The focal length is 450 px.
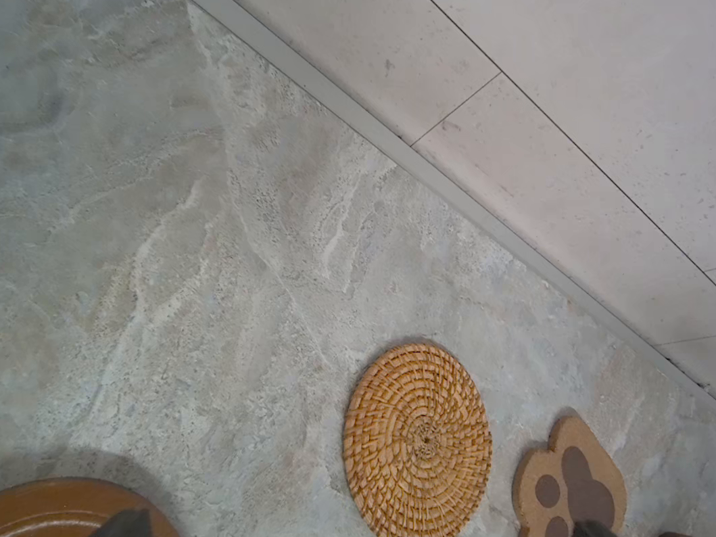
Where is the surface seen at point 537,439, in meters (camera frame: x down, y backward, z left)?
(0.115, -0.322, -0.128)

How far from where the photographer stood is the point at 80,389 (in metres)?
0.190

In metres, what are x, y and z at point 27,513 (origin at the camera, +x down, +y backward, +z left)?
(0.083, -0.165, 0.120)

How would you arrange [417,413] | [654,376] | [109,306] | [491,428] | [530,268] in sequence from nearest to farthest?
[109,306] < [417,413] < [491,428] < [530,268] < [654,376]

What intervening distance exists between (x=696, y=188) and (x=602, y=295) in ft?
0.483

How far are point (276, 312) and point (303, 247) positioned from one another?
3.9cm

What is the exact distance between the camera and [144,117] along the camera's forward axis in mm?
229

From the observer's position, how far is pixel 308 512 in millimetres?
227

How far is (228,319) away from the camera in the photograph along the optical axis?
0.748 feet

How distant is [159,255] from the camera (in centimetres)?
21.8

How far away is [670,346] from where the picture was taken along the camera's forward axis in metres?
0.466

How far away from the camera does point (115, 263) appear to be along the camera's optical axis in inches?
8.17

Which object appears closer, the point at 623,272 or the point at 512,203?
the point at 512,203

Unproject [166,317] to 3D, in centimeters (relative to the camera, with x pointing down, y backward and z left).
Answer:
(2.2, -21.3, 8.9)

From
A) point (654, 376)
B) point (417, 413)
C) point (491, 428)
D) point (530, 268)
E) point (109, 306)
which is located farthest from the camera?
point (654, 376)

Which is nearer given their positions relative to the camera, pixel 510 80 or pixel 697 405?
pixel 510 80

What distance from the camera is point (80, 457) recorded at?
0.607ft

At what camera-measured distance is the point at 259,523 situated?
21.4 centimetres

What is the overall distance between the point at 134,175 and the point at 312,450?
0.156m

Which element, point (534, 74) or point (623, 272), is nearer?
point (534, 74)

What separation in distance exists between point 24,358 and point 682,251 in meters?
0.425

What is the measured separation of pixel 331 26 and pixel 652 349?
414mm

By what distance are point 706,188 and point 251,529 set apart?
337mm
